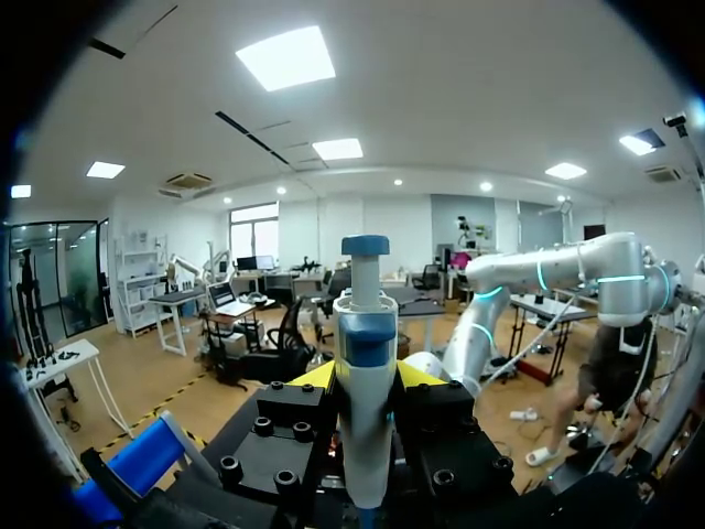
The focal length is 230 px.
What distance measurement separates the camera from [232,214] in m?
5.405

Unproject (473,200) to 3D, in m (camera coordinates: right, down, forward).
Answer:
(2.646, -1.849, 5.054)

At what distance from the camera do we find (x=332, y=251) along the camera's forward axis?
17.459 ft

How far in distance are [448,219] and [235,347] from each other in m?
4.966

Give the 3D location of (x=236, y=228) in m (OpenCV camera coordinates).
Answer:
(-3.385, -1.253, 5.452)

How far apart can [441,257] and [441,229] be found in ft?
2.154

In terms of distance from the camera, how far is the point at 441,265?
16.393 ft

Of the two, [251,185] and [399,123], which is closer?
[399,123]

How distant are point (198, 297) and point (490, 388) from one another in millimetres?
3579

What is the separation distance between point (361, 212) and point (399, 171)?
5.823 ft

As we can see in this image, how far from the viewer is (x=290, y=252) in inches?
214.20

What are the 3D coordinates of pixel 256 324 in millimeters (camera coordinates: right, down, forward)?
(-1232, 554, 2431)

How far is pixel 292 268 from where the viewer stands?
14.872 ft

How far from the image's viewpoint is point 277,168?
10.935 feet

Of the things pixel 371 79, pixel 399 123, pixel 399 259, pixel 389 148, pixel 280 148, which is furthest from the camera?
pixel 399 259

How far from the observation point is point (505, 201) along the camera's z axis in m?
4.981

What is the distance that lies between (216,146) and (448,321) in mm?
4388

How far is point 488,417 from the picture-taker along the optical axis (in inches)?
55.01

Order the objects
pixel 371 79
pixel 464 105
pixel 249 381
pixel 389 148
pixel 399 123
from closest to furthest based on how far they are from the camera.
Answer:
pixel 371 79 → pixel 464 105 → pixel 249 381 → pixel 399 123 → pixel 389 148

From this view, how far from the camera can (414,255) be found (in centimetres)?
525.5

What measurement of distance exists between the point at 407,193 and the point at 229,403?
16.855 feet

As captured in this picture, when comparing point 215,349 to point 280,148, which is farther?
point 280,148

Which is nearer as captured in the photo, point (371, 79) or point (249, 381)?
point (371, 79)
